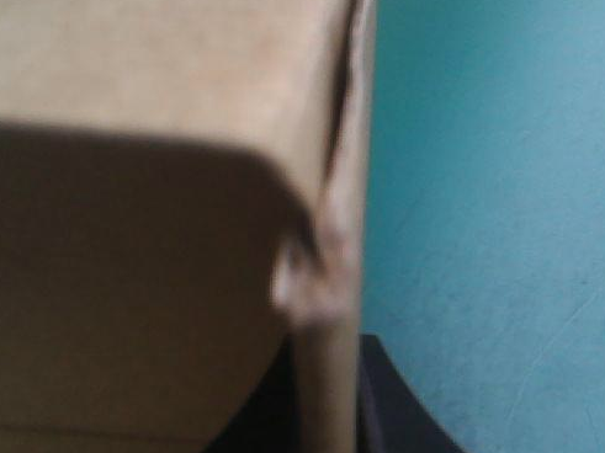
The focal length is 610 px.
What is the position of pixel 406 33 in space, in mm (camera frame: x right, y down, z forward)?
(54, -100, 314)

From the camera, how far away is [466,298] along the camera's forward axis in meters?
0.24

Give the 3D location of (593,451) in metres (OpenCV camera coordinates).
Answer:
(0.097, 0.075, 0.202)

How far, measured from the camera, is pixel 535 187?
0.839 feet

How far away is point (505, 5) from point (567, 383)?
19.5 cm

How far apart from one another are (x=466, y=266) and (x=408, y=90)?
0.10m

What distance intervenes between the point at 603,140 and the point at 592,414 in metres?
0.12

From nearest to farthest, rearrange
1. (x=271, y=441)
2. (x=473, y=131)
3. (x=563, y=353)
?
(x=271, y=441)
(x=563, y=353)
(x=473, y=131)

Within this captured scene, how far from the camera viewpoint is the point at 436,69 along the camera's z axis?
0.30m

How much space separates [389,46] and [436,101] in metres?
0.04

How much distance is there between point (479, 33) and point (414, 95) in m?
0.05

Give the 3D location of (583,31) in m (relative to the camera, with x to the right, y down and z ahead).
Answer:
(0.137, -0.095, 0.293)

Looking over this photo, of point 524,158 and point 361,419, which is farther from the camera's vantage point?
point 524,158

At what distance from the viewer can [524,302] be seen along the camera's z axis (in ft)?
0.76

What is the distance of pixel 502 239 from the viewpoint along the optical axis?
0.809ft

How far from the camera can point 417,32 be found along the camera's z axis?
12.33 inches

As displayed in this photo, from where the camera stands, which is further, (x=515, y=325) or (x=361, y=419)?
(x=515, y=325)

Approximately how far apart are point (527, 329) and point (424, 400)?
4.8 cm

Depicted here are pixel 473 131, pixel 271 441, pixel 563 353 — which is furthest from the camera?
pixel 473 131

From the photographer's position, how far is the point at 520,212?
0.25 m

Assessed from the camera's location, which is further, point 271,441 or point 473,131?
point 473,131

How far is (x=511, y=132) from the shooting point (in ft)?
0.89

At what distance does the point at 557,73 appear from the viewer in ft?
0.93
